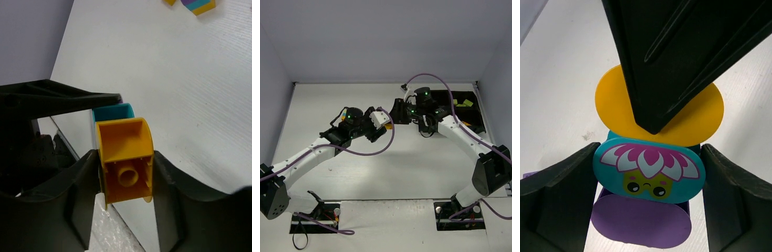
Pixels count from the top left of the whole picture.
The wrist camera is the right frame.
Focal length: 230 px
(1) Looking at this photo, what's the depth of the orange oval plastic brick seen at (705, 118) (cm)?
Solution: 11.0 centimetres
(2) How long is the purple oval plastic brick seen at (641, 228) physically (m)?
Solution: 0.058 metres
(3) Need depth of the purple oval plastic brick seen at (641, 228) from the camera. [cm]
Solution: 13.0 centimetres
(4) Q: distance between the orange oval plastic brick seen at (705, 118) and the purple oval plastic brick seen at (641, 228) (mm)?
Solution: 73 millimetres
